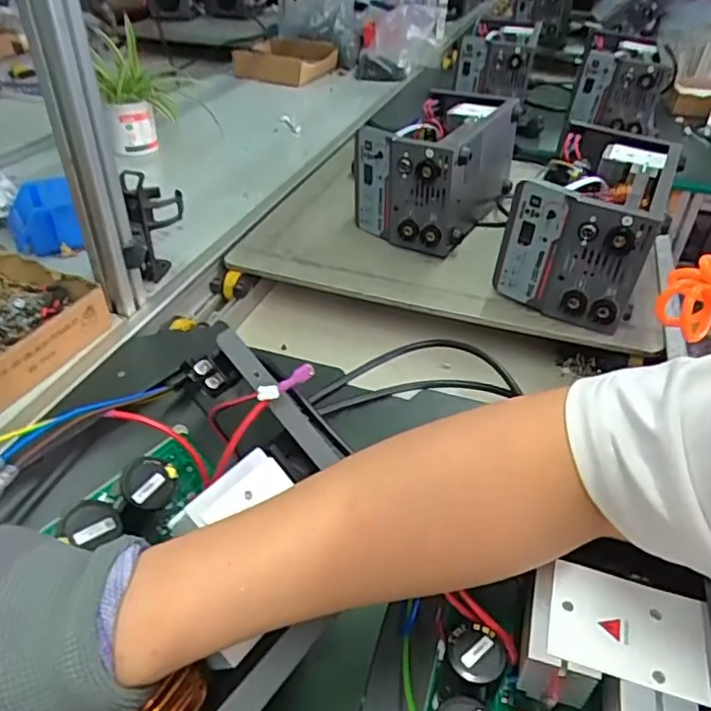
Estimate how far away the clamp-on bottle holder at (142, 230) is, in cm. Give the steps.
Edges: (140, 171), (149, 282)
True span: about 14.2 cm
Span in pixels = sqrt((149 - 140)^2 + (282 - 171)^2) = 111 px
Focal length: about 600 px
Depth = focal length * true span / span in pixels = 600 * 14.2 / 111 = 76.8 cm
